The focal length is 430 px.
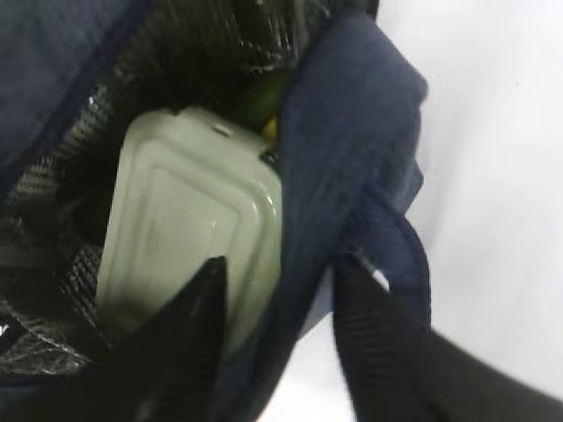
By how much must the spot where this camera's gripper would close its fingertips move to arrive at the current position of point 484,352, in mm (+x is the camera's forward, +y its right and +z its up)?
(161, 131, -77)

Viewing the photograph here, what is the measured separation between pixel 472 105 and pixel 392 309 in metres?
0.276

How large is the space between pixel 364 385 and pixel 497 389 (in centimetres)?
3.4

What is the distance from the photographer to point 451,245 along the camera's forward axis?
0.299 m

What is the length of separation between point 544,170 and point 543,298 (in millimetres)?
88

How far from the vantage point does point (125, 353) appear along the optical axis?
0.241ft

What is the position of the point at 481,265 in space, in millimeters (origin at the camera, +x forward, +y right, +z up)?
(295, 134, -48)

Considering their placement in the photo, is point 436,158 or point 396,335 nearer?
point 396,335

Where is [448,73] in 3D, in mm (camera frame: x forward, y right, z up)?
(328, 124, 92)

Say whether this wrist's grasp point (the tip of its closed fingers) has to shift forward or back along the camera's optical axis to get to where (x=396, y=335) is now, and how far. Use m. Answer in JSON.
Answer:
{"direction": "back", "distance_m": 0.042}

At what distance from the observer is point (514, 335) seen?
0.284m

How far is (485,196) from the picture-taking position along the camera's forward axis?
0.305 metres

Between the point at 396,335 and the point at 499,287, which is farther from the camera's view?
the point at 499,287

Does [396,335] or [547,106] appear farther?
[547,106]

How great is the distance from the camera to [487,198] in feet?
0.999

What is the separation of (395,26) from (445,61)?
0.156 feet

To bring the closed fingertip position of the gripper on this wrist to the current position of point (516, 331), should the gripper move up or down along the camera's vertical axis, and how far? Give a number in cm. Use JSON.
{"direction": "down", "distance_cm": 6.3}

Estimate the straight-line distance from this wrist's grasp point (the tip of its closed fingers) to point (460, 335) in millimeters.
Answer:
213

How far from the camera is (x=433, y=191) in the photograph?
0.308 metres

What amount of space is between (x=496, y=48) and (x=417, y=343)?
0.319m

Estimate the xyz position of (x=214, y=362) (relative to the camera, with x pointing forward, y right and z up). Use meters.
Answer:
(0.105, -0.017, -0.041)

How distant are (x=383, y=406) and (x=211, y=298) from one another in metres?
0.043

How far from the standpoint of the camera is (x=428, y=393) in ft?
0.202

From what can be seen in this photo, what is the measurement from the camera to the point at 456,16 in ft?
1.107

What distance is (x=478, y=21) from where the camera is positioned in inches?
13.20
